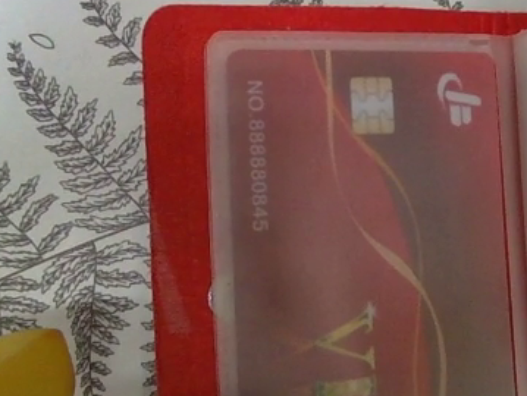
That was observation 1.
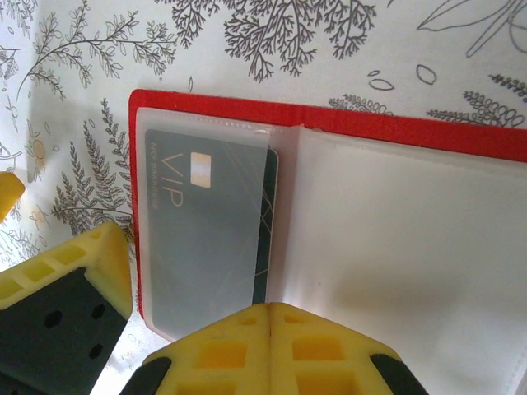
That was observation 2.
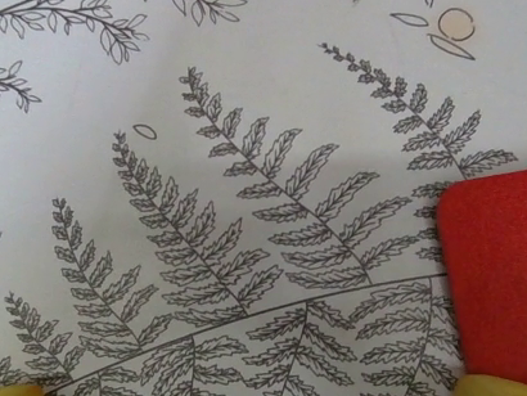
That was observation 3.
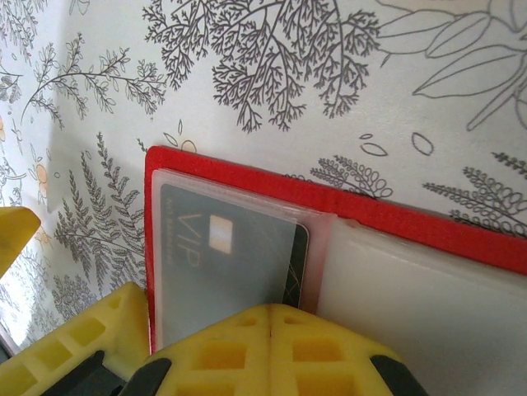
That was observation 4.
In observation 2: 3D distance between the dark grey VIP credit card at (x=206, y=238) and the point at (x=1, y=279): 7.0 cm
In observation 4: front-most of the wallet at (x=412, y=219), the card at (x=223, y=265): the wallet
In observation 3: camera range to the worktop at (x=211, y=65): 10.5 cm
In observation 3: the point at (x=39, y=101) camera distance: 10.3 cm
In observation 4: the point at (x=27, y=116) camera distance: 17.7 cm
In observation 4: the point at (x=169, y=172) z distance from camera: 11.0 cm
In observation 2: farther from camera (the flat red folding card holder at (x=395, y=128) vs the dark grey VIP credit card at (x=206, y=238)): the dark grey VIP credit card
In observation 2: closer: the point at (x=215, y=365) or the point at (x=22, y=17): the point at (x=215, y=365)
